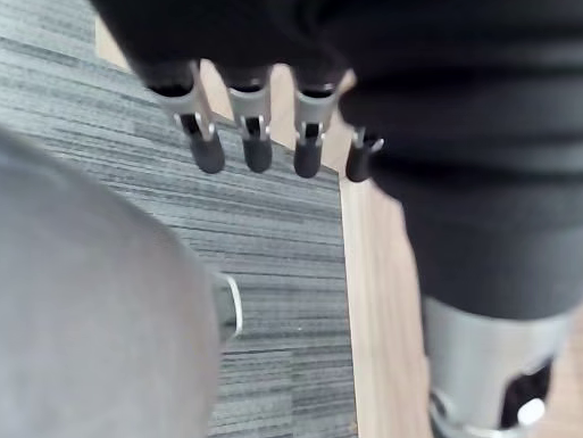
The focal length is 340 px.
> Does the spot at (476, 364) sit beyond the 3 cm mark from the camera? Write 1 for yes and 0 for no.
1
> The spot at (230, 208) is how far from the camera?
54.6 cm
> Give me the range from the camera to the spot at (177, 52).
7.6 cm
> Can you tell me whether the spot at (109, 97) or the spot at (479, 431) is closer to the camera?
The spot at (479, 431)
> Guess how far the spot at (210, 231) is from the lens.
52.2 cm
> Compute the depth of the spot at (571, 1) in camera coordinates.
3.5 cm
